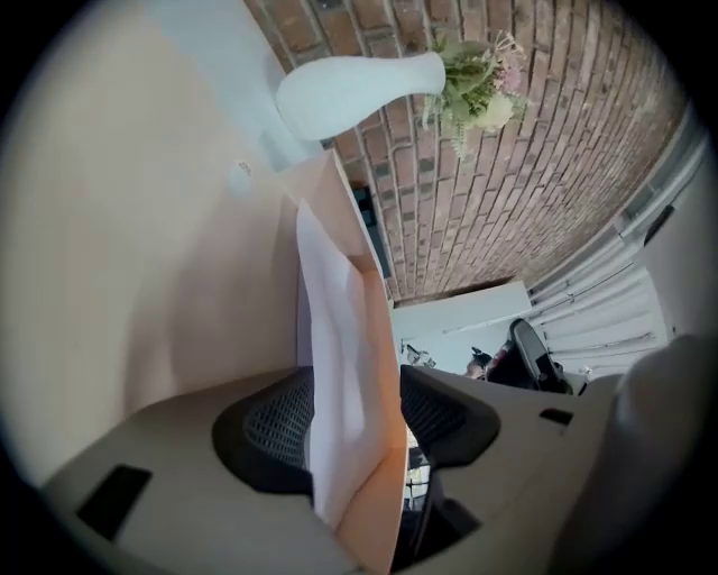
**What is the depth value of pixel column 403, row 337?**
~142.3 centimetres

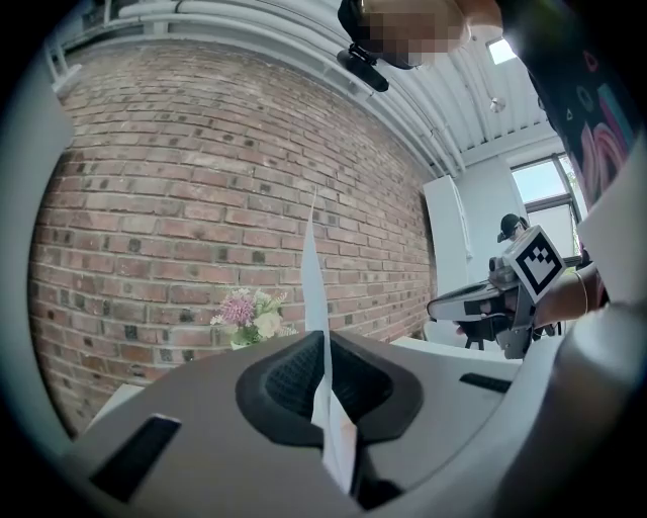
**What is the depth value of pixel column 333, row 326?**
~57.9 centimetres

